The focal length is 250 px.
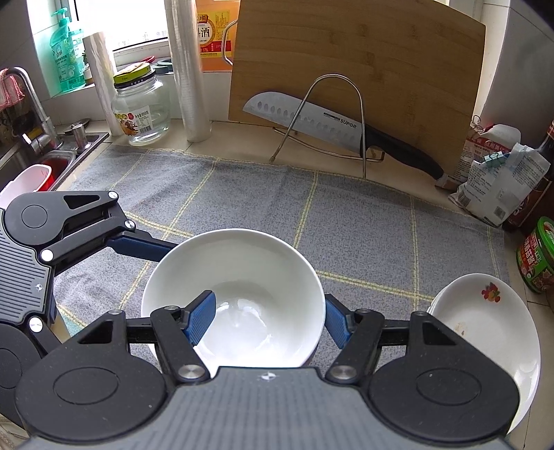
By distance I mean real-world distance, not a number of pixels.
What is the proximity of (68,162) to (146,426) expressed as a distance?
0.633 meters

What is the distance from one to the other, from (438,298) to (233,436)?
232 millimetres

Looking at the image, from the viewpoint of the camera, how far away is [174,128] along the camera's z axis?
0.470 m

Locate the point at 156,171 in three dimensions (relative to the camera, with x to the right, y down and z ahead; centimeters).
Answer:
(-17.9, -10.5, 37.9)

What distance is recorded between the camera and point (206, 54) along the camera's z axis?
0.372 m

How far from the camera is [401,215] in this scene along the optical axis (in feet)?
1.050

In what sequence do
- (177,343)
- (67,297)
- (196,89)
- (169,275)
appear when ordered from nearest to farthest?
1. (177,343)
2. (169,275)
3. (67,297)
4. (196,89)

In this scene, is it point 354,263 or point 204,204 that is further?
point 204,204

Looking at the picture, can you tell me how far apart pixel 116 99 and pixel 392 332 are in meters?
0.519

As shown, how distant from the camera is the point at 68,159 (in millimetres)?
449

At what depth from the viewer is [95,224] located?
131 millimetres

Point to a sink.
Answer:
(51, 159)

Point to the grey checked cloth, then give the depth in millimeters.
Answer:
(363,221), 313 millimeters

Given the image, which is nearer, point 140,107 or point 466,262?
point 466,262

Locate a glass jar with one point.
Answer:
(142,104)

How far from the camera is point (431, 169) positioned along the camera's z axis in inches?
11.44

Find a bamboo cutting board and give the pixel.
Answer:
(363, 62)

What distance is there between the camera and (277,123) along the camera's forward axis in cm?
35.2

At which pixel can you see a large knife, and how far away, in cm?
(312, 117), 32.3 cm

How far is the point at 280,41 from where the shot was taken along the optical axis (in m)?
0.280

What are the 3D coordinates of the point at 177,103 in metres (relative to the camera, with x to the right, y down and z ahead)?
(-0.189, -0.279, 0.464)

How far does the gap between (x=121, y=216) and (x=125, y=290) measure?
0.141 meters

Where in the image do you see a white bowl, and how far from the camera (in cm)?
(250, 269), 16.1 cm
